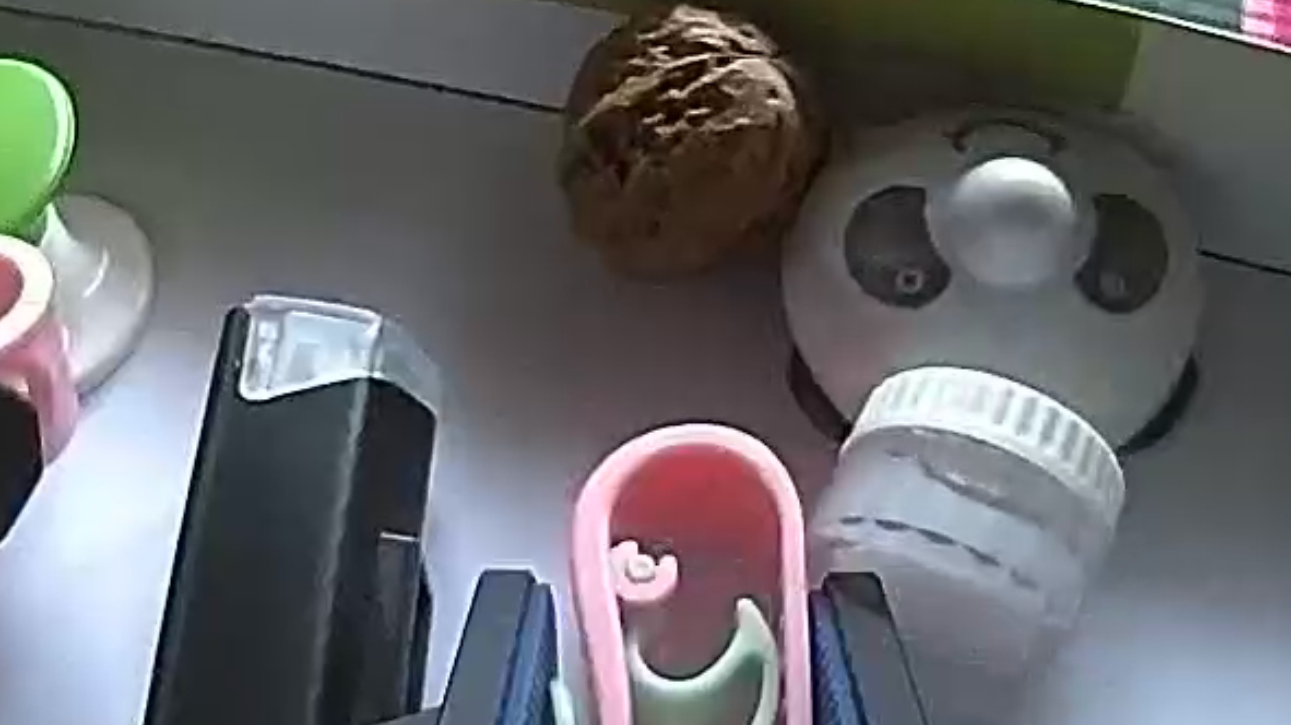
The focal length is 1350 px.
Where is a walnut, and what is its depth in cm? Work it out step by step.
Pixel: (691, 119)
Edges: (567, 202), (798, 70)
Size in the image = sqrt((798 - 567)^2 + (202 - 70)^2) = 266 px
Real size ≈ 2.8 cm
Depth = focal length * real size / size in the image = 1350 * 2.8 / 266 = 14.2 cm
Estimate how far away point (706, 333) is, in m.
0.153
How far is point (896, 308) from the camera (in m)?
0.131
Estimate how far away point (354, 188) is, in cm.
16.9
